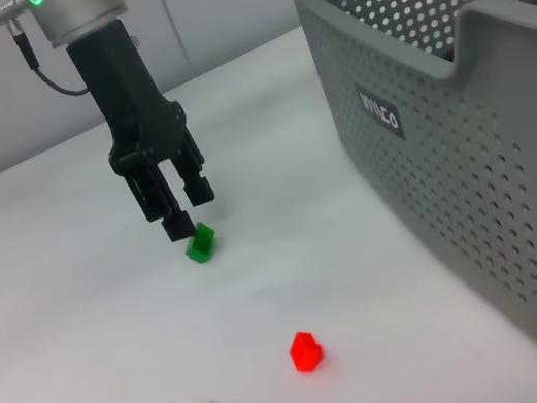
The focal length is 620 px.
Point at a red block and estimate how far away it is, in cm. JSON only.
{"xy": [306, 354], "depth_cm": 35.9}
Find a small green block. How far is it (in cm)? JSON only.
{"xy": [201, 245], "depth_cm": 48.5}
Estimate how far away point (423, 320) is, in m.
0.363
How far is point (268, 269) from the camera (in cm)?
44.9
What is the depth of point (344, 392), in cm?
34.4
